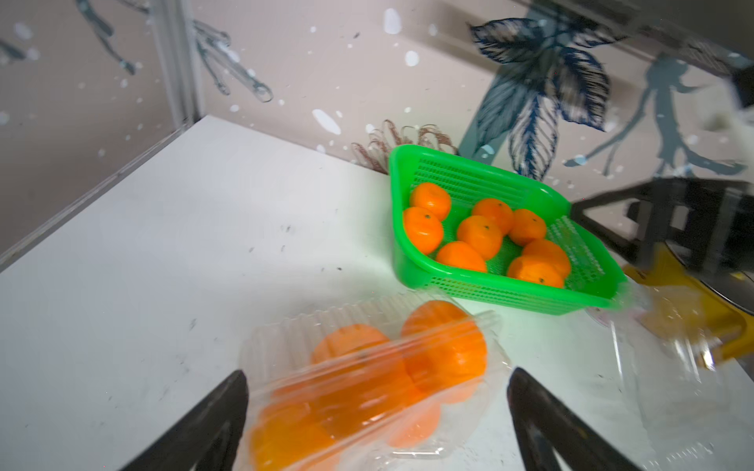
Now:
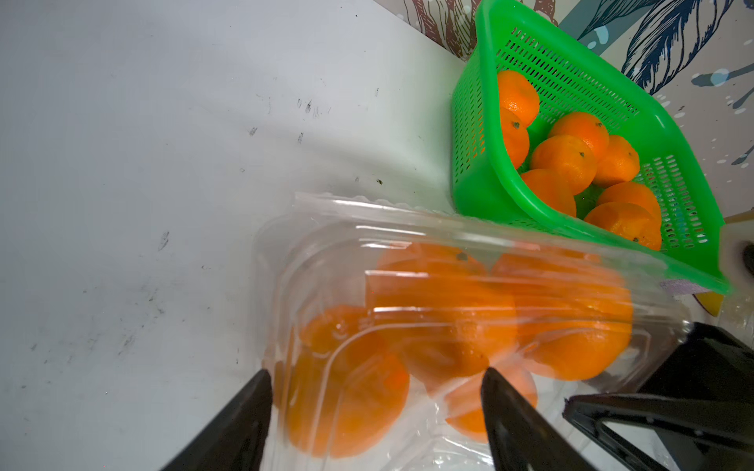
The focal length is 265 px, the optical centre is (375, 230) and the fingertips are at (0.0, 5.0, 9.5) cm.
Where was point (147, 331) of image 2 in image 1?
[178, 384]
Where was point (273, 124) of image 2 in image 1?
[264, 243]
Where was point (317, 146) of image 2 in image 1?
[294, 252]
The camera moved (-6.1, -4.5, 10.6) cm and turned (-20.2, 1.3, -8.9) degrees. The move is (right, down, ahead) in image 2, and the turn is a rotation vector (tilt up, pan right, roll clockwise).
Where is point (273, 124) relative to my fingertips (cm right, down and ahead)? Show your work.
In image 1: (264, 243)
Lens distortion: small
Corrected for the turn = (264, 243) rotated by (20.2, -1.3, 8.9) degrees = (257, 127)
Parallax in x = 257 - 273 = -16 px
Pixels from centre = 257 - 375 = -118 px
Depth = (focal length * move right - pixels from centre * move ahead) / parallax = (265 * (-6.1) - (-118) * 10.6) / (-16) = (-1616.5 - (-1250.8)) / (-16) = -365.7 / (-16) = 22.9 cm
Right of the camera ≈ -8.8 cm
Down from the camera ≈ -8.6 cm
From the fingertips = (right, down, depth) - fingertips = (-8.8, -8.6, 22.9) - (0.0, 5.0, 9.5) = (-8.8, -13.6, 13.4) cm
Between the fingers? no
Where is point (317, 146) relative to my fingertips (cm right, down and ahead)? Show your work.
In image 1: (294, 252)
Lens distortion: small
Corrected for the turn = (294, 252) rotated by (20.2, -1.3, 8.9) degrees = (289, 143)
Parallax in x = 289 - 317 = -28 px
Pixels from centre = 289 - 375 = -86 px
Depth = (focal length * move right - pixels from centre * move ahead) / parallax = (265 * (-6.1) - (-86) * 10.6) / (-28) = (-1616.5 - (-911.6)) / (-28) = -704.9 / (-28) = 25.2 cm
Right of the camera ≈ -5.5 cm
Down from the camera ≈ -7.5 cm
From the fingertips = (right, down, depth) - fingertips = (-5.5, -7.5, 25.2) - (0.0, 5.0, 9.5) = (-5.5, -12.5, 15.7) cm
Between the fingers? no
